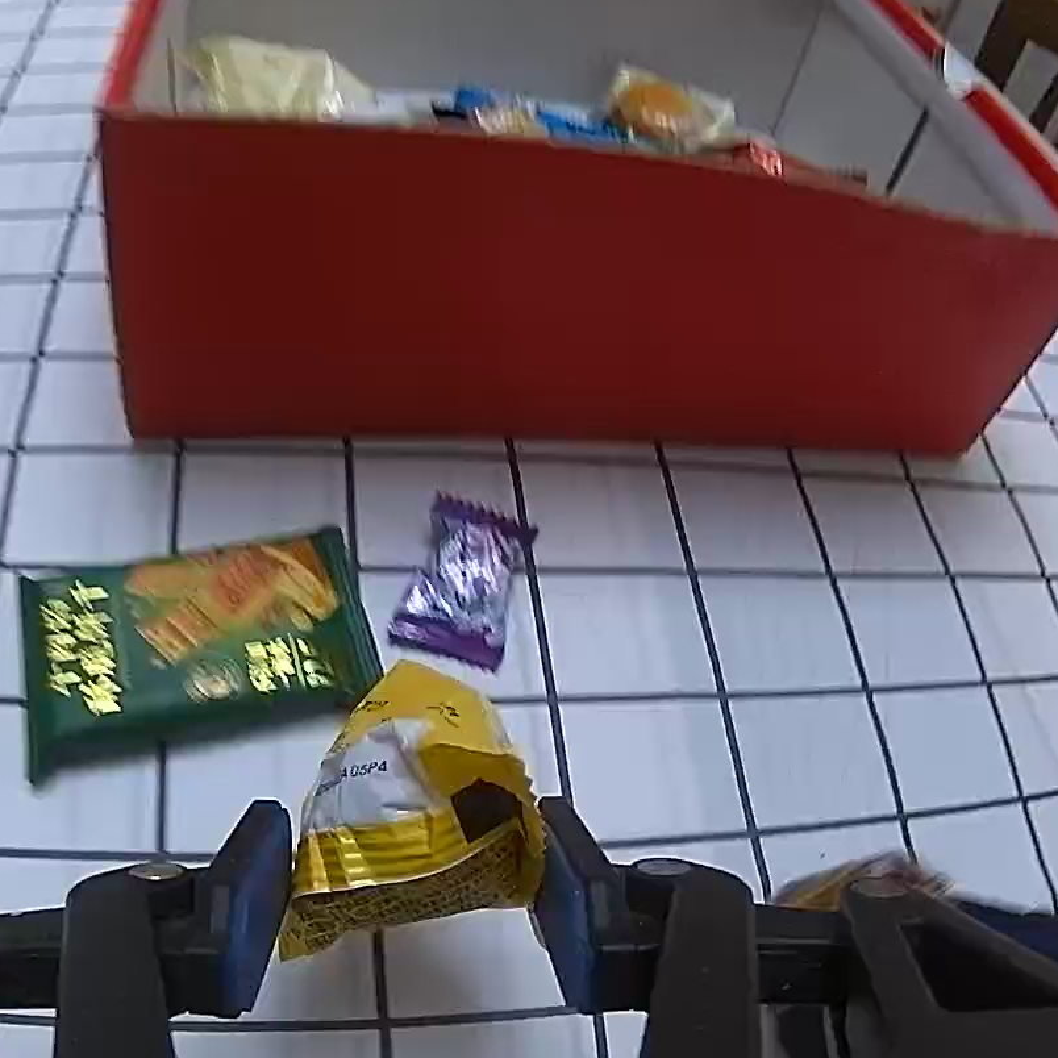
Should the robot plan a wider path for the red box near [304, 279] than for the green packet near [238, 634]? yes
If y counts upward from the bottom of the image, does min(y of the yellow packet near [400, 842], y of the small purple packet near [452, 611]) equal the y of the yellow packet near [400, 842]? yes
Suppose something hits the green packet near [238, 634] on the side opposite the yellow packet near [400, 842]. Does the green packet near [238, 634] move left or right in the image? right
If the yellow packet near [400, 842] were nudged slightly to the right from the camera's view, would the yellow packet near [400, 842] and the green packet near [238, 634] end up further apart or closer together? further apart
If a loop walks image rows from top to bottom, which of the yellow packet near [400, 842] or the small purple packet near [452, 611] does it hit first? the small purple packet
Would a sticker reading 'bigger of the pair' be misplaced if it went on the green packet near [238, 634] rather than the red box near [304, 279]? yes
